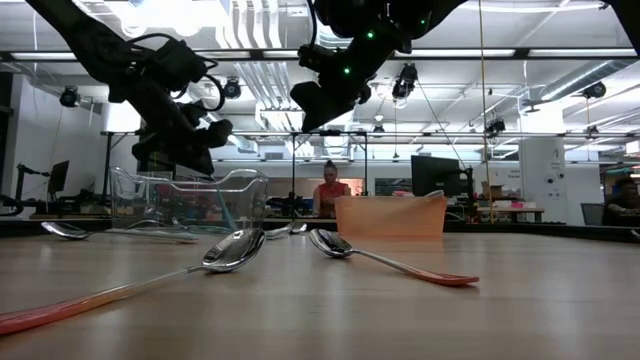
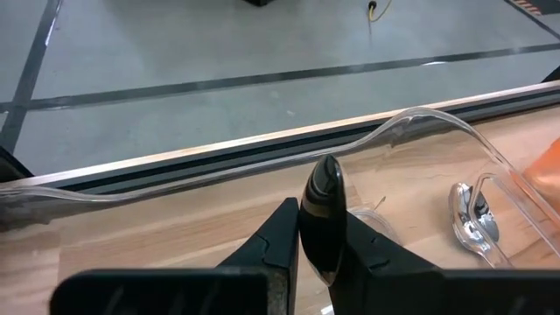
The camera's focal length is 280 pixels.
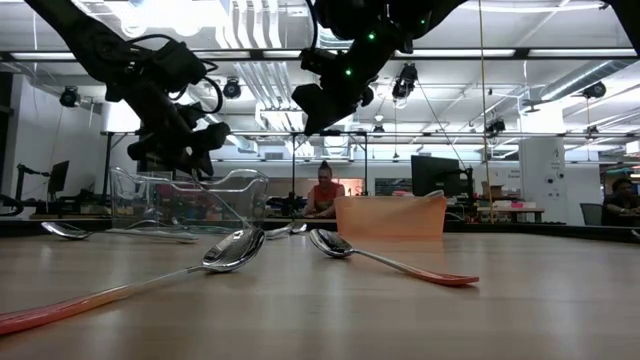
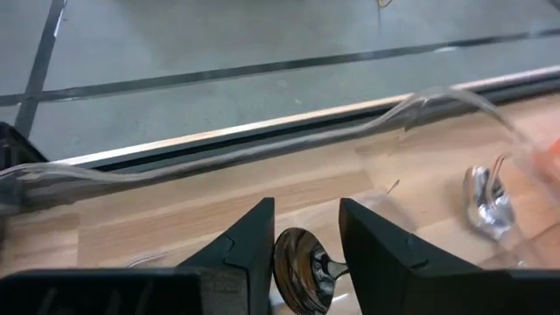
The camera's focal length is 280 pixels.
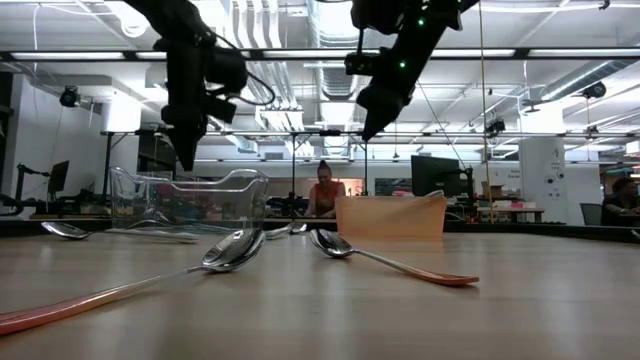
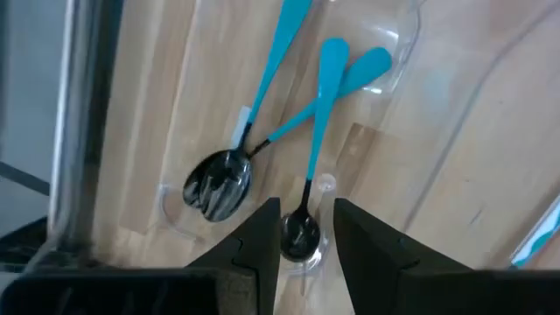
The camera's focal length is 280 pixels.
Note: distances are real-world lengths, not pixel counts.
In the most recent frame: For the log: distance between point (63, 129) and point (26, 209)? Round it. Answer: About 1.6 m, straight-line.
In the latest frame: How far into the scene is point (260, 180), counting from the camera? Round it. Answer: 0.2 m, roughly.
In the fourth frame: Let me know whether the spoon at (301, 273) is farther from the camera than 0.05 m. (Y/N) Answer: Y.
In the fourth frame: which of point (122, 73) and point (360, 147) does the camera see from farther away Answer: That would be point (122, 73).
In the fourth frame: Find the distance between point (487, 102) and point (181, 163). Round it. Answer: That's roughly 0.3 m.
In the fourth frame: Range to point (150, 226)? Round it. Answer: The depth is 0.2 m.
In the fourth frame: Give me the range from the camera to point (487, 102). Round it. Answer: 0.3 m from the camera.
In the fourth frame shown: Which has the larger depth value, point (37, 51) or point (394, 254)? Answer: Point (37, 51), by depth.
